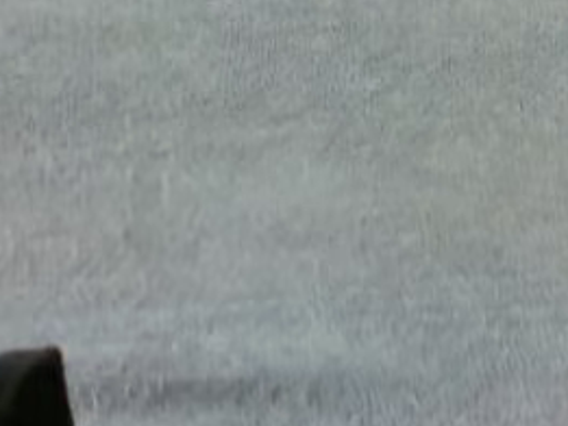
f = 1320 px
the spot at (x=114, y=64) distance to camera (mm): 469
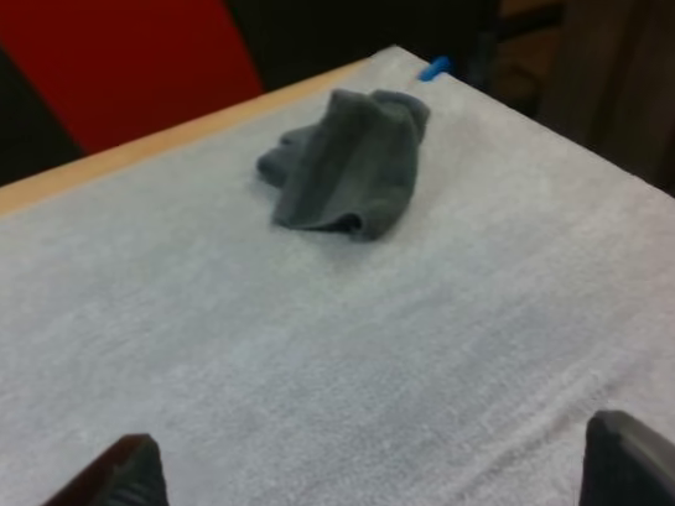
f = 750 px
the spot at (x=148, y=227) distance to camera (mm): 620
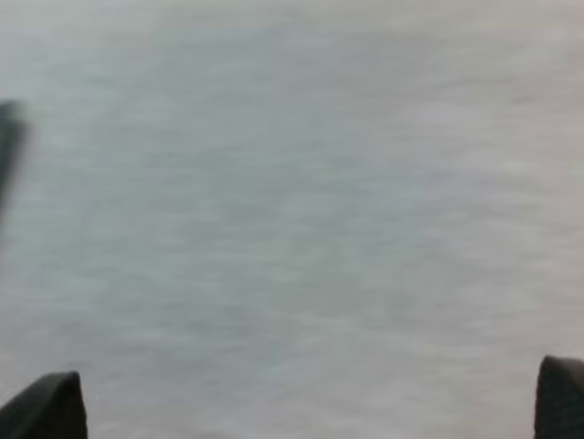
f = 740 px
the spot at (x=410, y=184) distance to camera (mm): 494
